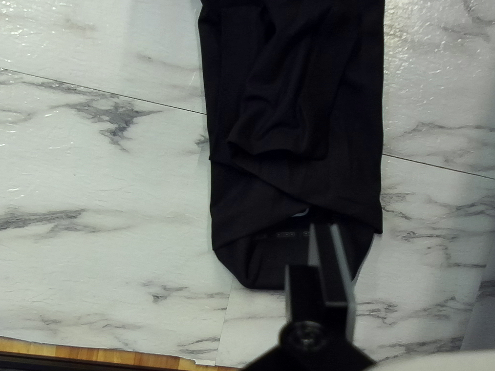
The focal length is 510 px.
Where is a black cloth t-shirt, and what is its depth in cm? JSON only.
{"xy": [291, 20], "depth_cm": 48.0}
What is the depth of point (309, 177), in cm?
52.5
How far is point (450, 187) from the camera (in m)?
0.601
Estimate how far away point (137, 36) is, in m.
0.501
